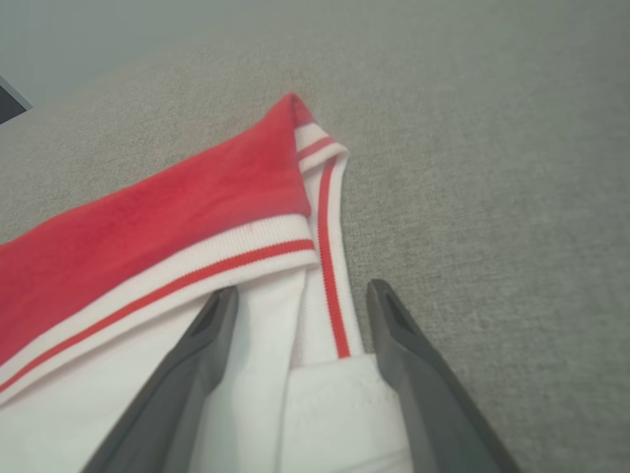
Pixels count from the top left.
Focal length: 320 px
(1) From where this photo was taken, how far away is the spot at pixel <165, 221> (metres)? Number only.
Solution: 0.117
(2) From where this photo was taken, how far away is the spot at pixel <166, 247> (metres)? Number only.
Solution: 0.109
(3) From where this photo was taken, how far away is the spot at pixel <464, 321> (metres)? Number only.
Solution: 0.085
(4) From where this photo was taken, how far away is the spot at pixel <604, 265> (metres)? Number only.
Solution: 0.083
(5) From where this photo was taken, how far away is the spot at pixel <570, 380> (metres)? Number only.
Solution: 0.074
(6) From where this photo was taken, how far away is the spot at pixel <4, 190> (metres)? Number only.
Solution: 0.206
